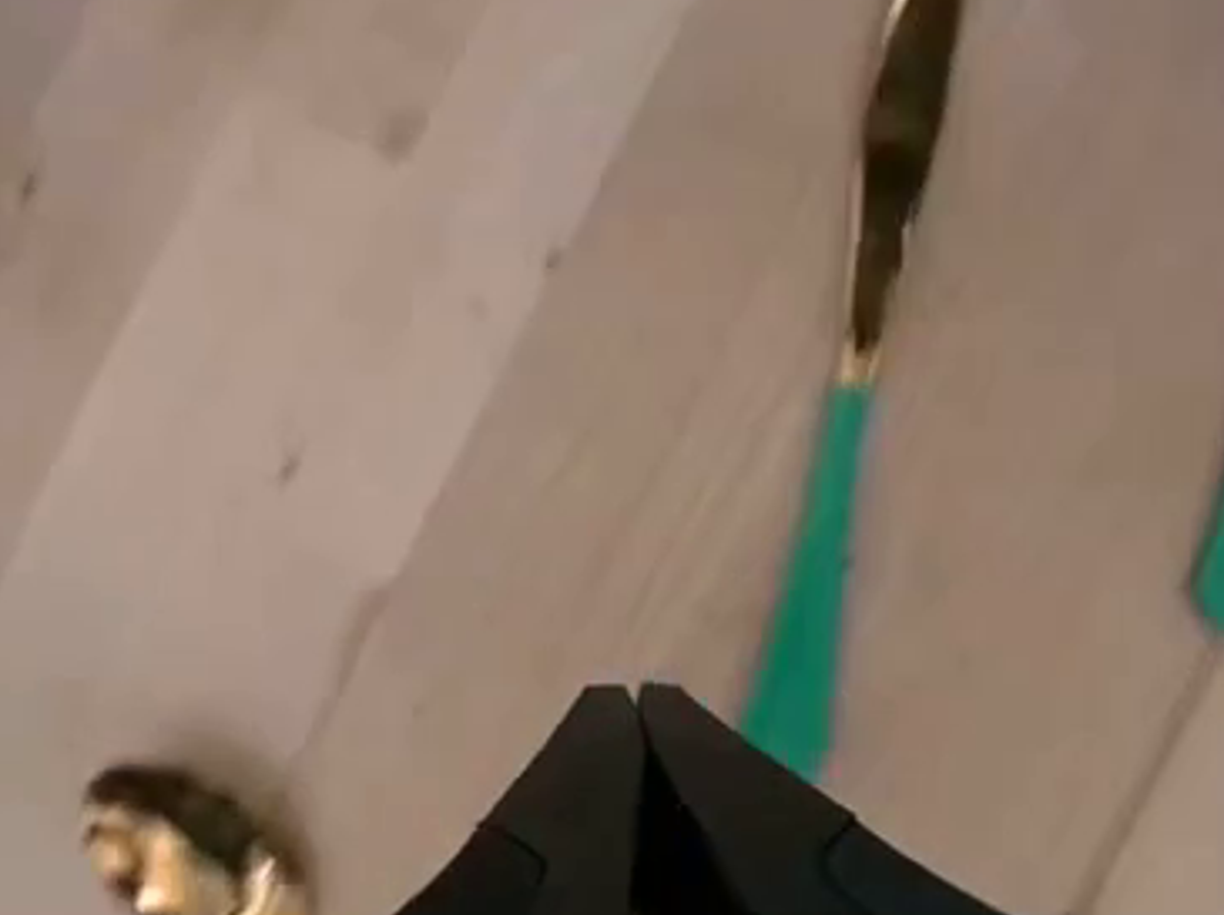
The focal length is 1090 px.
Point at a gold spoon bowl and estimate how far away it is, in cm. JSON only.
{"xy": [192, 863], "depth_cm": 25.7}
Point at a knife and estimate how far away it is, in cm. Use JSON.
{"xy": [856, 383], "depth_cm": 27.2}
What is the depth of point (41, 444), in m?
0.28
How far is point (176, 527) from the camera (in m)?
0.28
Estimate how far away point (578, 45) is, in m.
0.27
